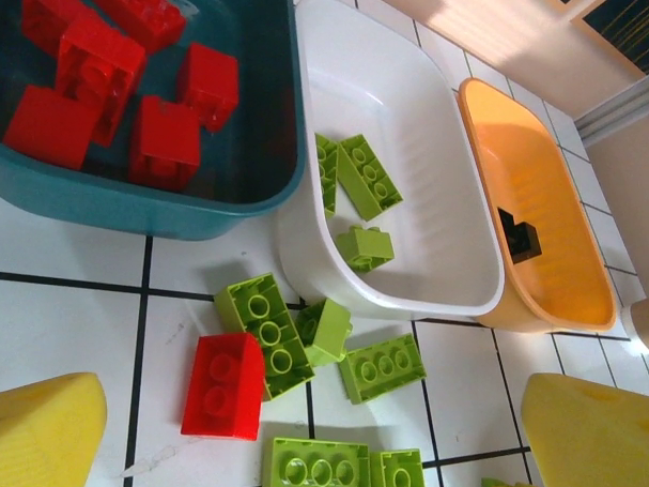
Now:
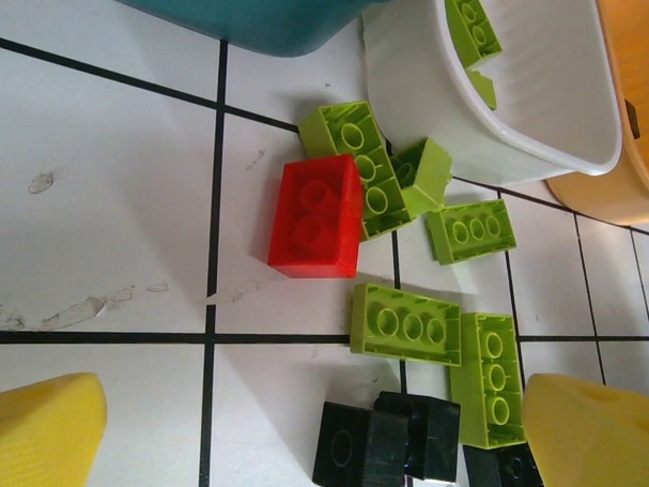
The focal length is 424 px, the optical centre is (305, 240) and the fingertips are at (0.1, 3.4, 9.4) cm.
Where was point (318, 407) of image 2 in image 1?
out of view
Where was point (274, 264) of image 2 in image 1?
[186, 433]
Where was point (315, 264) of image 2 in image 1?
[217, 435]
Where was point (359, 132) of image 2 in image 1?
[265, 300]
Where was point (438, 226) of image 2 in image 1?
[347, 369]
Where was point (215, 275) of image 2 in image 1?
[133, 447]
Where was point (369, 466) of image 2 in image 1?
out of view
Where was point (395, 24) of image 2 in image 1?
[291, 208]
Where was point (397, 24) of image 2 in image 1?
[292, 209]
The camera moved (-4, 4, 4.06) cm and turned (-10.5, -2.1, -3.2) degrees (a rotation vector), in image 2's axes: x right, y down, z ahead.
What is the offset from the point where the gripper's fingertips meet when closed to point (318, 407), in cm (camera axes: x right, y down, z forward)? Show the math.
In image 1: out of view, so can't triangulate
Depth by eye: about 18.1 cm
Right of the camera = (x - centre x) * depth / focal length = (318 - 305) * 18.1 / 424 = 0.6 cm
Down from the camera = (y - centre y) * depth / focal length = (407 - 240) * 18.1 / 424 = 7.1 cm
Offset = (right, down, depth) - fingertips = (0.6, 7.1, 18.1) - (0.1, 3.4, 9.4) = (0.5, 3.7, 8.7) cm
Between the fingers? no
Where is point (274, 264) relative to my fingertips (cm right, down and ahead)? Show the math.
In image 1: (186, 433)
Lens distortion: small
Without the rotation = (186, 433) rotated by (10.5, 2.1, 3.2) degrees = (202, 338)
Parallax in y = 338 - 264 = 74 px
Pixels from centre = 338 - 240 = 98 px
Depth = (focal length * move down - pixels from centre * move ahead) / parallax = (424 * 4 - 98 * 4.06) / 74 = (1696 - 397.88) / 74 = 1298.12 / 74 = 17.5 cm
Right of the camera = (x - centre x) * depth / focal length = (274 - 305) * 17.5 / 424 = -1.3 cm
Down from the camera = (y - centre y) * depth / focal length = (264 - 240) * 17.5 / 424 = 1.0 cm
Offset = (right, down, depth) - fingertips = (-1.3, 1.0, 17.5) - (0.1, 3.4, 9.4) = (-1.4, -2.4, 8.1) cm
Between the fingers? no
